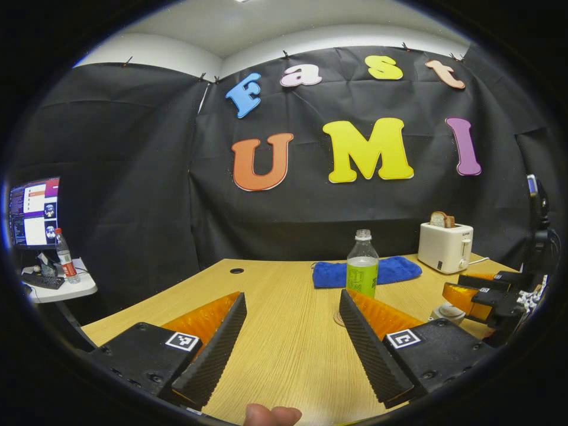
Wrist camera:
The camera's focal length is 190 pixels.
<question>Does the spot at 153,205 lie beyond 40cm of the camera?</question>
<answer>yes</answer>
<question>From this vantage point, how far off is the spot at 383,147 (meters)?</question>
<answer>0.619m</answer>
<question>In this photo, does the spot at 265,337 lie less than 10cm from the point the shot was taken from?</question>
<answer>no</answer>
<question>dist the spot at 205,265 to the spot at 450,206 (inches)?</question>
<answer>45.8in</answer>
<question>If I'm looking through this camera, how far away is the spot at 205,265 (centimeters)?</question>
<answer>86.5cm</answer>
